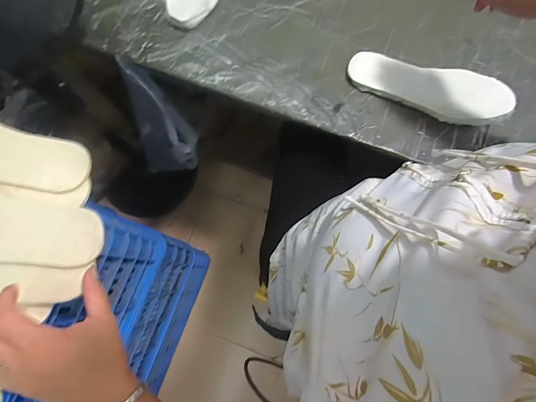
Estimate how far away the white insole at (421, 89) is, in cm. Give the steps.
Edges: (346, 73), (515, 106)
Real size ~ 28.6 cm
Apparent size = sqrt((515 - 346)**2 + (106 - 73)**2) = 172 px
Focal length ~ 310 px
Depth = focal length * real size / apparent size = 310 * 28.6 / 172 = 51.5 cm
